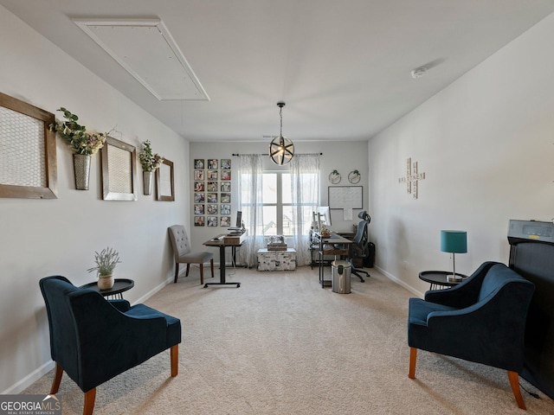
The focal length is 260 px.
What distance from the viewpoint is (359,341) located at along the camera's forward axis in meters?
2.67

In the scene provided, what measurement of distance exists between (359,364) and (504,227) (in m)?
1.82

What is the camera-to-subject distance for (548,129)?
2.06 m

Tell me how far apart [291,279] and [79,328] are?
3.65 m

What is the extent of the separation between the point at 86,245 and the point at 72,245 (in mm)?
188

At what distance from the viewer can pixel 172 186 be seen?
496 centimetres

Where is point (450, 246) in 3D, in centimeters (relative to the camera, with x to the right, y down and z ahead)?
(177, 40, 270)

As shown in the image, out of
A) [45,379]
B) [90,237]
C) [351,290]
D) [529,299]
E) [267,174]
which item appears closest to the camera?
[529,299]

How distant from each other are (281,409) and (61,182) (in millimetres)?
2615

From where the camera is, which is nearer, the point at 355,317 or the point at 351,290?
the point at 355,317

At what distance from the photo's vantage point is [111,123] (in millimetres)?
3143

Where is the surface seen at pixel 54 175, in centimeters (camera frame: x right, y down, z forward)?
(-191, -27, 227)

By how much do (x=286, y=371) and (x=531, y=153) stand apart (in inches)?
107

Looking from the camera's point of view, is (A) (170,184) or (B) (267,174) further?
(B) (267,174)

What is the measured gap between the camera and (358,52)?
2.47 meters

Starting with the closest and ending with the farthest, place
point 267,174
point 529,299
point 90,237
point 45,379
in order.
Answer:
point 529,299
point 45,379
point 90,237
point 267,174

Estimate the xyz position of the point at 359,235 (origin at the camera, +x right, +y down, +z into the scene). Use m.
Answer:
(1.57, 0.53, 5.02)

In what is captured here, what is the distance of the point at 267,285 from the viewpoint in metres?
4.55

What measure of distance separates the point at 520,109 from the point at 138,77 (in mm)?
3686

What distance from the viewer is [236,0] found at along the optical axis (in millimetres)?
1843

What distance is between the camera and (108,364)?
1716mm

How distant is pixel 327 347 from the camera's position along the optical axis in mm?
2559

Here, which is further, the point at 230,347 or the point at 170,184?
the point at 170,184
